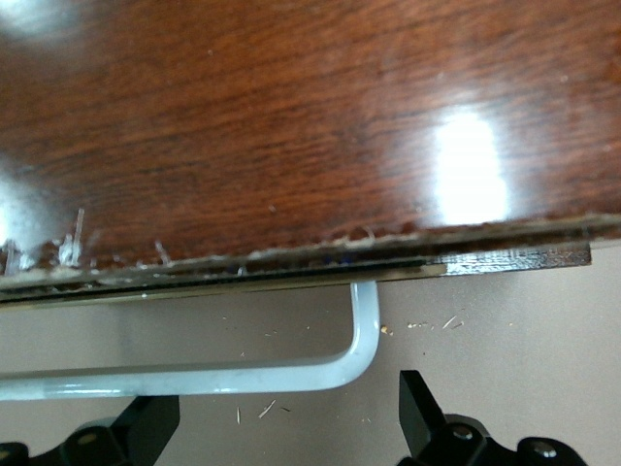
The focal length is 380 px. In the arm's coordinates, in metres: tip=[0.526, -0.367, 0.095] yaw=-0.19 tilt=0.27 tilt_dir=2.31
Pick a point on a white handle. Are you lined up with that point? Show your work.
White handle: pixel (333, 371)
Spot straight below the gripper: (331, 334)
Gap right in the picture ≈ 0.026 m
Gap up in the picture ≈ 0.016 m, ignoring height (the point only appears below the landing spot because of the viewpoint)
Picture right, in the arm's axes = (cos(yaw), sin(yaw)) = (cos(-0.19), sin(-0.19)) = (0.982, -0.189)
Picture up, in the arm's axes = (-sin(yaw), cos(yaw)) = (0.189, 0.982)
Move = gap right * picture right + gap up * picture up = 0.026 * (0.982, -0.189) + 0.016 * (0.189, 0.982) = (0.029, 0.011) m
Target = tip + move = (0.526, -0.367) + (0.029, 0.011) = (0.555, -0.356) m
Length of the move = sqrt(0.029^2 + 0.011^2) = 0.031 m
Lined up (within 0.02 m)? 0.031 >= 0.02, so no
